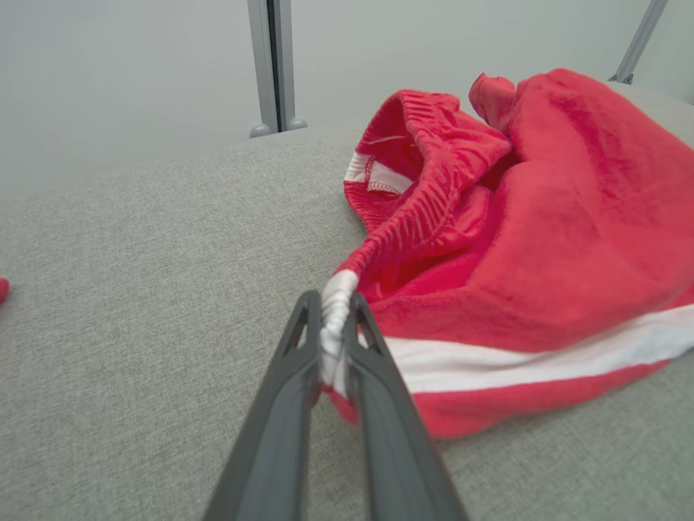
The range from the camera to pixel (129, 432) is 12.8 centimeters.
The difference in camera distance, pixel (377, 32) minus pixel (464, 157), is 47.0 centimeters.
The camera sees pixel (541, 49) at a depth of 82.5 centimeters.
